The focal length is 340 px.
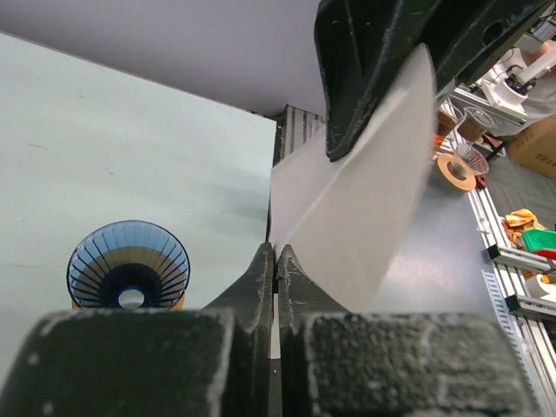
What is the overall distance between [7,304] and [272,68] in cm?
62.7

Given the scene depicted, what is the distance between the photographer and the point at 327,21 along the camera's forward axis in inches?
6.78

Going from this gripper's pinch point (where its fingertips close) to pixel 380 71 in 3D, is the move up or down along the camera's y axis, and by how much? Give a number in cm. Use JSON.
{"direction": "up", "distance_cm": 7.6}

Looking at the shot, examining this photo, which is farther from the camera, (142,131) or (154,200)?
(142,131)

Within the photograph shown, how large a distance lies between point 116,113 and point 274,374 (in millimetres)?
651

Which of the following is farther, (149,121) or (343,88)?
(149,121)

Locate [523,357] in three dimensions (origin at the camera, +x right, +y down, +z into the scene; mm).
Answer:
(457, 276, 634)

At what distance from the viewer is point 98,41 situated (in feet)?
2.328

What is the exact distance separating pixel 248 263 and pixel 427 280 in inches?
14.15

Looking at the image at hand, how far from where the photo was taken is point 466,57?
0.150 metres

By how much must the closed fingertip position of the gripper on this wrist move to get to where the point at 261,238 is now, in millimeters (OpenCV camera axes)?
(-31, 30, 437)

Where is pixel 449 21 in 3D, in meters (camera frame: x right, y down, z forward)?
(0.072, -0.081, 0.143)

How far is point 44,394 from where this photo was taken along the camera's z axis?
30 mm

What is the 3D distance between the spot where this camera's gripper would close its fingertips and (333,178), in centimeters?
4.2

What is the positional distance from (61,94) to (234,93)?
1.150ft

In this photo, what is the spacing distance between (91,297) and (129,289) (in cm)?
5.5

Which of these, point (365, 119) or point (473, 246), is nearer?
point (365, 119)

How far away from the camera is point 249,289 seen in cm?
9.4

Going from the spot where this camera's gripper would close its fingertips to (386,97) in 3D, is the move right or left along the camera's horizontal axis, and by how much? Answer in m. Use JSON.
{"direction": "right", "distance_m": 0.048}

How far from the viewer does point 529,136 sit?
2.708 m

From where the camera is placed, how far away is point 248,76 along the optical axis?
0.760m

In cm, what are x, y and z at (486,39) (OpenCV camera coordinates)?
(9.1, -7.5, 14.8)

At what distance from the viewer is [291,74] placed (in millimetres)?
753

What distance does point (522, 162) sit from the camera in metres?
2.828

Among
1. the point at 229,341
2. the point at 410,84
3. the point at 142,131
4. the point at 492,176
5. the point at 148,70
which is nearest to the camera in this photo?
the point at 229,341

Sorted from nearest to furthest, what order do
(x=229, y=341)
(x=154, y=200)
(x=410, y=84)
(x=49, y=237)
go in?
1. (x=229, y=341)
2. (x=410, y=84)
3. (x=49, y=237)
4. (x=154, y=200)

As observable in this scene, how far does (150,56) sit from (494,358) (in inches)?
32.98
